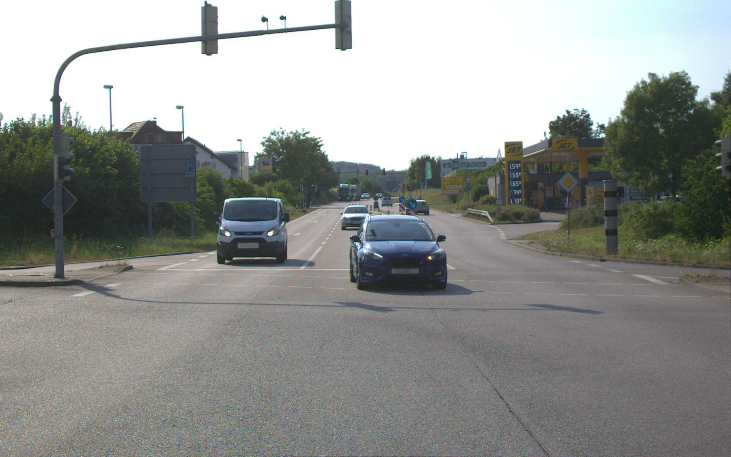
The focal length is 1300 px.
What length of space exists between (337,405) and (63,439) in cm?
248

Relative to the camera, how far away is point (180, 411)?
10.2 meters

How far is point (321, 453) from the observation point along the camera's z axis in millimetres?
8547

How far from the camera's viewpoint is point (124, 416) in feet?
32.4

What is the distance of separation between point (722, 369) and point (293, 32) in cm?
1877

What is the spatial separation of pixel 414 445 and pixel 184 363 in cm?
521

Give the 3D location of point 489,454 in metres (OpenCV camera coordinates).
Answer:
(0.82, 1.48, 8.42)

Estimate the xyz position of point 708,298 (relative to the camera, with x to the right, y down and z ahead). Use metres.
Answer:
(6.05, 1.30, 22.84)

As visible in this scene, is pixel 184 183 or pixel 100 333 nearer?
pixel 100 333

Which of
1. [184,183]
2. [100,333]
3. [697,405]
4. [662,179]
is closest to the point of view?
[697,405]

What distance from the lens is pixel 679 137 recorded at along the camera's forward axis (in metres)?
68.2

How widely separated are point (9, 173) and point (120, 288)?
24.4 metres

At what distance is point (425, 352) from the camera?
14546 millimetres

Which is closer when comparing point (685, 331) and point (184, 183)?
point (685, 331)

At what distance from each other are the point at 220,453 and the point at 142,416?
156 centimetres

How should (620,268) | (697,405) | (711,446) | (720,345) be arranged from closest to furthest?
(711,446) < (697,405) < (720,345) < (620,268)

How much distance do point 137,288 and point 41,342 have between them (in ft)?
34.8

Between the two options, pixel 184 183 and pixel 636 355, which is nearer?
pixel 636 355

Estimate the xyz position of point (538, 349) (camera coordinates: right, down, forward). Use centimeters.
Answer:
(201, 143, 1490)

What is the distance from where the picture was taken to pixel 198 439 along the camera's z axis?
895 centimetres

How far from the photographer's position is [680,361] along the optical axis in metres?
13.8

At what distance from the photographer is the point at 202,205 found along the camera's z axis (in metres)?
66.8

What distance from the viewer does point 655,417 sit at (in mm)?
9974
